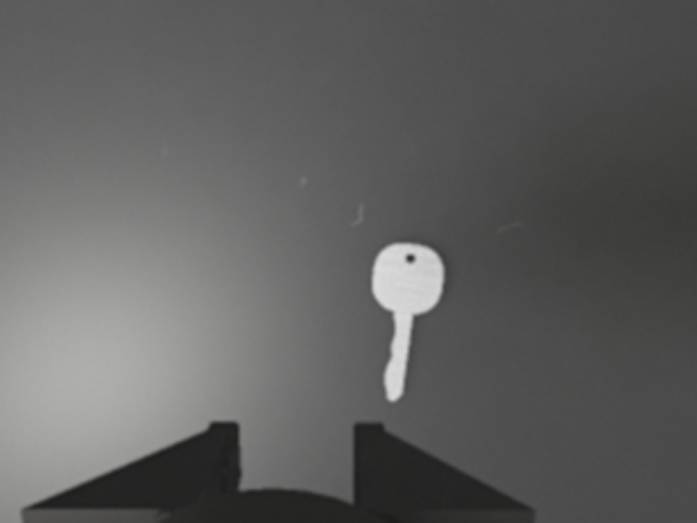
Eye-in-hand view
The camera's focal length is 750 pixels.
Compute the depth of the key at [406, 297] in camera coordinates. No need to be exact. About 27 cm
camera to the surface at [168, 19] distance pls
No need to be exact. About 27 cm
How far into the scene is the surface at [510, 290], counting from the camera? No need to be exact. About 27 cm
